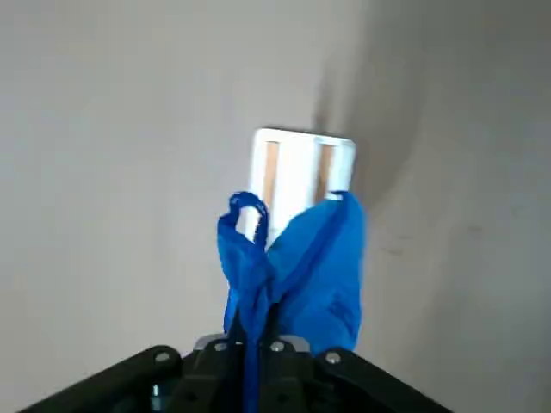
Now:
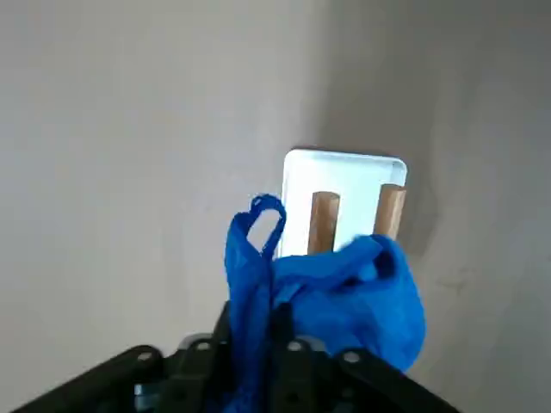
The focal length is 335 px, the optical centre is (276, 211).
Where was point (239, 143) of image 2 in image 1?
[217, 123]
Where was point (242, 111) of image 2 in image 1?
[221, 96]
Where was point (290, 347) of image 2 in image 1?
on the gripper
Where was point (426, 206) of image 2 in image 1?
[370, 181]
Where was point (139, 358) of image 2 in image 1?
on the gripper
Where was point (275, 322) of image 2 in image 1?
on the gripper
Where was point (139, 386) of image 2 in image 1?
on the gripper
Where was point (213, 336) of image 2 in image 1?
on the gripper
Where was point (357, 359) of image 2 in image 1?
on the gripper
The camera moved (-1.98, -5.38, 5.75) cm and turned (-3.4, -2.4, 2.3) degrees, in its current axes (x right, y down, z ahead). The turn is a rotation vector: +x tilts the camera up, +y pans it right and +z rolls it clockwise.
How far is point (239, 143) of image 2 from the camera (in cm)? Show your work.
In image 1: (217, 123)
Lens distortion: small
With the camera's turn undone = (217, 123) rotated by (3.4, 2.4, -2.3) degrees = (227, 104)
Disparity in y = 104 − 143 = -39 px
Pixels from centre = 104 − 211 = -107 px
Depth = (focal length × move down − pixels from centre × move ahead) ÷ disparity = (335 × (-5.38) − (-107) × 5.75) ÷ (-39) = (-1802.3 − (-615.25)) ÷ (-39) = -1187.05 ÷ (-39) = 30.4 cm
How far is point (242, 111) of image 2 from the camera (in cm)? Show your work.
In image 1: (221, 96)
Lens distortion: small
With the camera's turn undone = (221, 96) rotated by (3.4, 2.4, -2.3) degrees = (229, 76)
Disparity in y = 76 − 111 = -35 px
Pixels from centre = 76 − 211 = -135 px
Depth = (focal length × move down − pixels from centre × move ahead) ÷ disparity = (335 × (-5.38) − (-135) × 5.75) ÷ (-35) = (-1802.3 − (-776.25)) ÷ (-35) = -1026.05 ÷ (-35) = 29.3 cm
